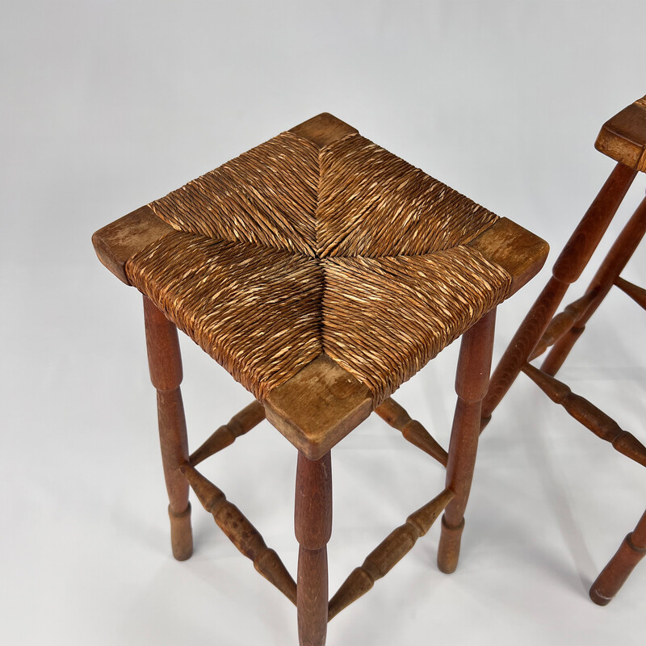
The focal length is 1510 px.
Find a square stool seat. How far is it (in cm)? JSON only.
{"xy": [320, 272], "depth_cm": 149.2}
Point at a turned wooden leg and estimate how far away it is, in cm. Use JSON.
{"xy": [170, 422], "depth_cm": 167.7}
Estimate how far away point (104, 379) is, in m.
2.02
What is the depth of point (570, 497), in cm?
191.1
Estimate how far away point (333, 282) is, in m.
1.48
